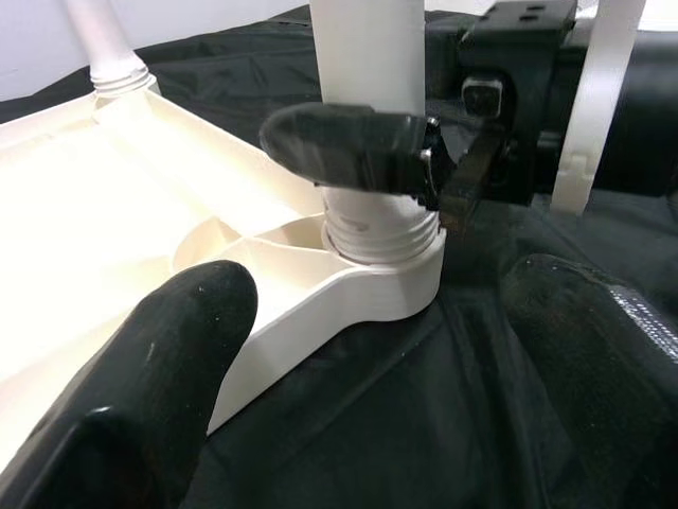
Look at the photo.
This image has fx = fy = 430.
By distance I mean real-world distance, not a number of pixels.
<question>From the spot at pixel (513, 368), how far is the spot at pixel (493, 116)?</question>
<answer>100 mm</answer>
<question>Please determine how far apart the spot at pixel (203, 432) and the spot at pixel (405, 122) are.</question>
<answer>95 mm</answer>
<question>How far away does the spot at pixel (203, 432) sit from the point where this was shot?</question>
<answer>72 mm</answer>
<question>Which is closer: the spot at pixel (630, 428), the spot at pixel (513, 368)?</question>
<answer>the spot at pixel (630, 428)</answer>
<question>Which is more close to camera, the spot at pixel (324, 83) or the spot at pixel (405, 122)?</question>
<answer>the spot at pixel (405, 122)</answer>
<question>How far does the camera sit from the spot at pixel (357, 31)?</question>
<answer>132 mm</answer>
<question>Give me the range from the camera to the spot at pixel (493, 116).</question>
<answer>129 mm</answer>
